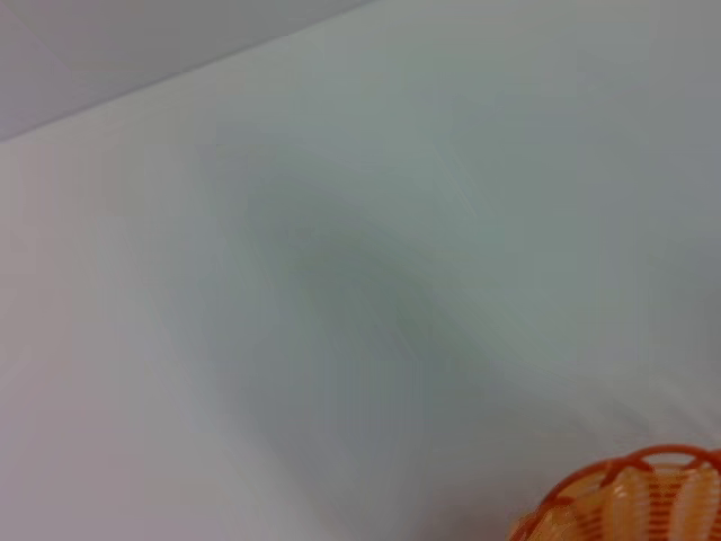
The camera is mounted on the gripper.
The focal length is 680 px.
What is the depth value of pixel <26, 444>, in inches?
approximately 10.0 inches
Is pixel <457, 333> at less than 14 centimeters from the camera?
no
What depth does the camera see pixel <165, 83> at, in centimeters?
approximately 35.6 centimeters
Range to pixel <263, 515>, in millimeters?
approximately 257 millimeters
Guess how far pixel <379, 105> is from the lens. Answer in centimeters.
approximately 39.4 centimeters
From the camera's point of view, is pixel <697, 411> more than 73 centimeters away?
no
